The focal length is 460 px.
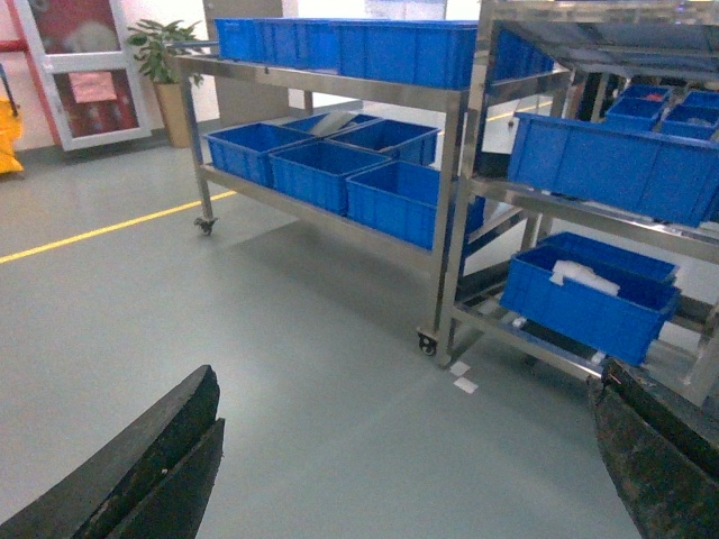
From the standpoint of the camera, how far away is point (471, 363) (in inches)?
63.32

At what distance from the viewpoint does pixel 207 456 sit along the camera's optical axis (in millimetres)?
94

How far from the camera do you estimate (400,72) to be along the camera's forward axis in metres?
1.32

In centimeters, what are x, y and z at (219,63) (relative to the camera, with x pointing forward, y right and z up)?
(189.2, -62.8, 91.2)

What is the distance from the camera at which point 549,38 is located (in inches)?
45.39

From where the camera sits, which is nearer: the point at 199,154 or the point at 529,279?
the point at 529,279

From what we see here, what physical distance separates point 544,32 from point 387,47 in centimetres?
44.3

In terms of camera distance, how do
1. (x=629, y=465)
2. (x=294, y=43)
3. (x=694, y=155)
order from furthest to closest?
(x=294, y=43), (x=694, y=155), (x=629, y=465)

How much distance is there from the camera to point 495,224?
1702 mm

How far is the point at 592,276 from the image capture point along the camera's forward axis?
49.62 inches

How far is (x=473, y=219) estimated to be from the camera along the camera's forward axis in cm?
160.2

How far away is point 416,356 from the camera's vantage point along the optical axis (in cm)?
163.6

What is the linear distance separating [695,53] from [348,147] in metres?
1.28

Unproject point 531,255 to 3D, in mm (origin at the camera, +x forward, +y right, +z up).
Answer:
(1474, 527, 81)

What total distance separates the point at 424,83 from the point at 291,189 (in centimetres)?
80.6

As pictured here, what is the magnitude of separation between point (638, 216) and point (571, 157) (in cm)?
20.7

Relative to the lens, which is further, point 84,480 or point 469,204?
point 469,204

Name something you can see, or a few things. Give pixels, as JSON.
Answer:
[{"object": "red-panelled door", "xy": [84, 67]}, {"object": "potted plant", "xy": [163, 67]}]
